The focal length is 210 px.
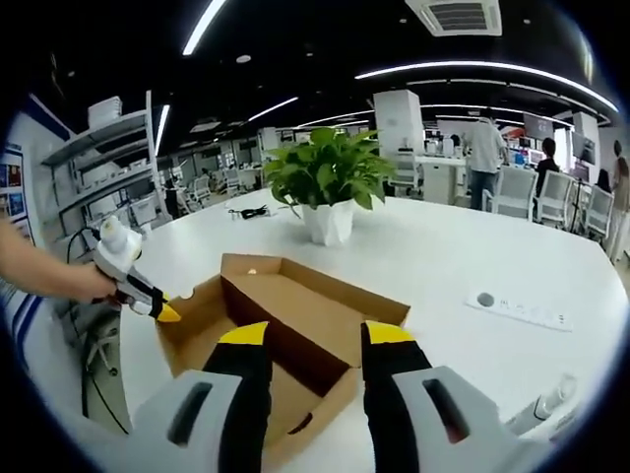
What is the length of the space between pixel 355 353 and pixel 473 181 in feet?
8.668

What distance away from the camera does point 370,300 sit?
318 millimetres

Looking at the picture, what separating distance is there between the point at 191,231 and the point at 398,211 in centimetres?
100.4

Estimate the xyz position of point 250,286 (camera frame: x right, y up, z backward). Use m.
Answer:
(-0.112, -0.091, -0.332)

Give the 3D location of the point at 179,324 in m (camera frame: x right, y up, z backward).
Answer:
(-0.243, -0.163, -0.283)

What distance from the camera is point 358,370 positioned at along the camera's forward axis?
16.6cm

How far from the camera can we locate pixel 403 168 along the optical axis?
290.4 cm

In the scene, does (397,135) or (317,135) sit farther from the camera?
(397,135)

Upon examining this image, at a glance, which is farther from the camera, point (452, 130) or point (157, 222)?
point (452, 130)

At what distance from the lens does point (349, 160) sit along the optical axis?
0.512 meters

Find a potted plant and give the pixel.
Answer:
(326, 183)

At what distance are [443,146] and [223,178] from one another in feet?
20.838

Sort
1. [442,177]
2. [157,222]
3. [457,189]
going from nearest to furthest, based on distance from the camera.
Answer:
[157,222] < [442,177] < [457,189]

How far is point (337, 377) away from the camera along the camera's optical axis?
0.188m

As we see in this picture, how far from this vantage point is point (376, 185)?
1.885 ft

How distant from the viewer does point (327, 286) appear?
0.378 meters

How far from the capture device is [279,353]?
26.6 cm

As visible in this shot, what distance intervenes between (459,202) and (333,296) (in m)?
3.509
